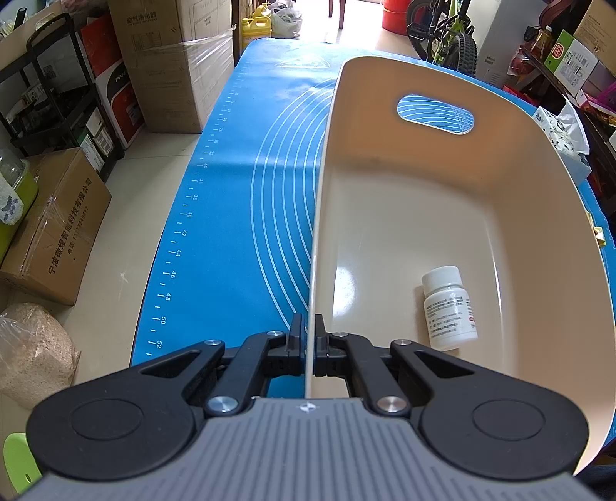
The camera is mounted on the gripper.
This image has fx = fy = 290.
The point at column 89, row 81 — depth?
approx. 0.555m
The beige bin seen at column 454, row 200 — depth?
approx. 0.273m
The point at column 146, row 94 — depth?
approx. 0.747m
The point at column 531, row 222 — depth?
approx. 0.205m
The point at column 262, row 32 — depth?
approx. 1.043m
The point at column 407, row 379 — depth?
approx. 0.075m
